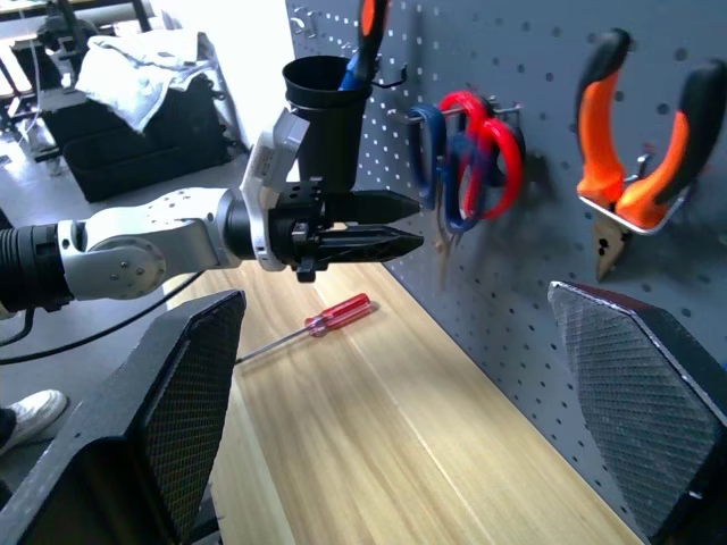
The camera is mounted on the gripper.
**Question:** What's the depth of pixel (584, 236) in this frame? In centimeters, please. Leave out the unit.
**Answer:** 26.9

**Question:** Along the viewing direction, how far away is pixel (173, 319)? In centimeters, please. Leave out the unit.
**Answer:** 7.9

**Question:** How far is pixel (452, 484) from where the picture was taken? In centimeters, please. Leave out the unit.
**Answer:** 37.1

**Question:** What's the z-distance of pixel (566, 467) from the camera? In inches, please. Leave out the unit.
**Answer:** 14.7

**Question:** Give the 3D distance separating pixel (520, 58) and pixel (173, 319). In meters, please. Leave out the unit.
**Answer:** 0.272

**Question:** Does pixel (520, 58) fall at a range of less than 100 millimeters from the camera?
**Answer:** No.

